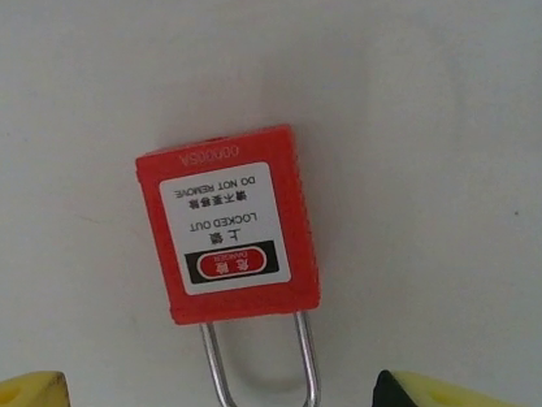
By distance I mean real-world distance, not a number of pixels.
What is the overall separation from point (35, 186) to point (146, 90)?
4.5 centimetres

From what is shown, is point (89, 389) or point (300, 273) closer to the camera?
point (300, 273)

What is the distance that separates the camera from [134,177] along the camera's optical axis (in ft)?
0.473

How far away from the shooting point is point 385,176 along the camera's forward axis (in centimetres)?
14.0

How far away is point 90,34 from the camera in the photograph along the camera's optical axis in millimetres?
136

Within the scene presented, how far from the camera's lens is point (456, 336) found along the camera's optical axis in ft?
0.487

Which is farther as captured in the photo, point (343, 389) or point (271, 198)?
point (343, 389)

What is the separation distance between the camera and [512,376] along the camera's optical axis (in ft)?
0.492

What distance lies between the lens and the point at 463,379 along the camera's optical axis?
0.151 meters

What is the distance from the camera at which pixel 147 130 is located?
141mm

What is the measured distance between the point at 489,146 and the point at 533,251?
31 mm

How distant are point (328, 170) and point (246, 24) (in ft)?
0.145

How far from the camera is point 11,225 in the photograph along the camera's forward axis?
0.150 metres

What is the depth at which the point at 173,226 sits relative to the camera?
0.410 feet

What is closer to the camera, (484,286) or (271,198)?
(271,198)

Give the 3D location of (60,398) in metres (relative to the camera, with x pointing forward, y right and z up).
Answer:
(0.086, -0.037, -0.035)

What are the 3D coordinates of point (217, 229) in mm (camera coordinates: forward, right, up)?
(124, -13, -6)

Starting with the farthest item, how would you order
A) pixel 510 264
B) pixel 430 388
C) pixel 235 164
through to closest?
1. pixel 510 264
2. pixel 235 164
3. pixel 430 388

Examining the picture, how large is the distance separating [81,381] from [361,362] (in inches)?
3.54

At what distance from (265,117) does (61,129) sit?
5.9cm

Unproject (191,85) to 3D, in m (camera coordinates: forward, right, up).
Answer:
(0.137, -0.022, 0.032)

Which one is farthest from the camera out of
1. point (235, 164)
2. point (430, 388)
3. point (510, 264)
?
point (510, 264)

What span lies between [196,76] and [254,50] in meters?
0.017
